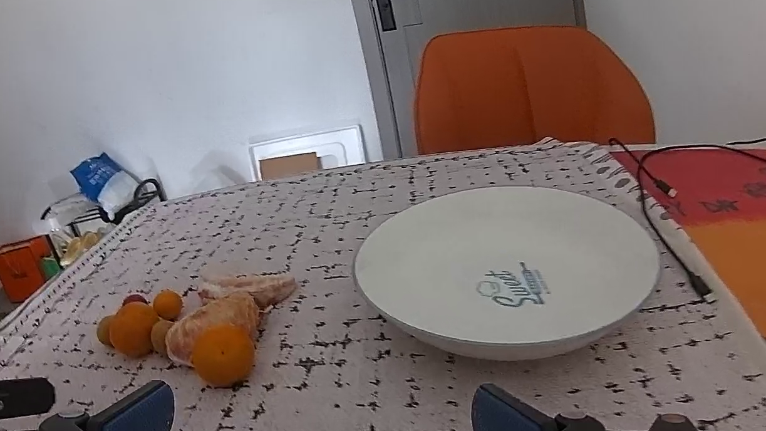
Is the yellowish fruit at column 166, row 302 lost if only the left half of the frame is kept?
No.
To centre the white plate at column 503, row 274, which direction would be productive to pan, right or left?
Right.
